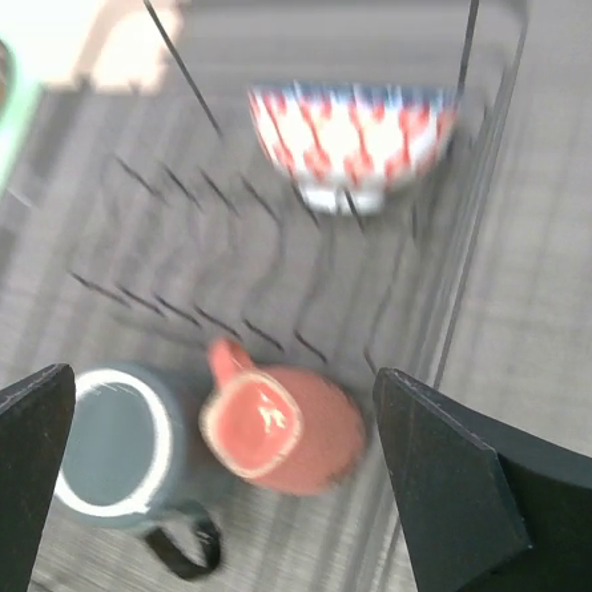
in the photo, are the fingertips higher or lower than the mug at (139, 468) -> The fingertips are higher in the photo.
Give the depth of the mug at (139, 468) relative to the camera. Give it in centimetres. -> The mug at (139, 468) sits about 24.8 centimeters away.
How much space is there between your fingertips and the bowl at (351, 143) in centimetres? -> About 15.3 centimeters from the bowl at (351, 143).
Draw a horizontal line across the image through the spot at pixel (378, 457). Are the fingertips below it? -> No.
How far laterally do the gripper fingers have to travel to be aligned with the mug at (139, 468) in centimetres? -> Close to 4.1 centimeters left.
